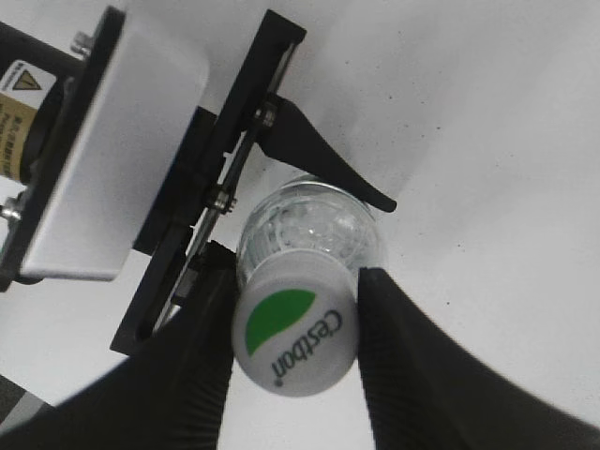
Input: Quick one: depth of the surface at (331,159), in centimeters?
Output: ~19.6cm
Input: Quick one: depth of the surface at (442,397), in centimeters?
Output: ~6.7cm
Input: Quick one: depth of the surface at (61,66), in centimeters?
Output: ~17.4cm
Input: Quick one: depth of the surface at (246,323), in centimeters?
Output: ~11.1cm
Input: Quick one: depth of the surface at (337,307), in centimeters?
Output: ~11.0cm
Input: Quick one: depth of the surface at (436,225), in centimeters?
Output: ~27.3cm
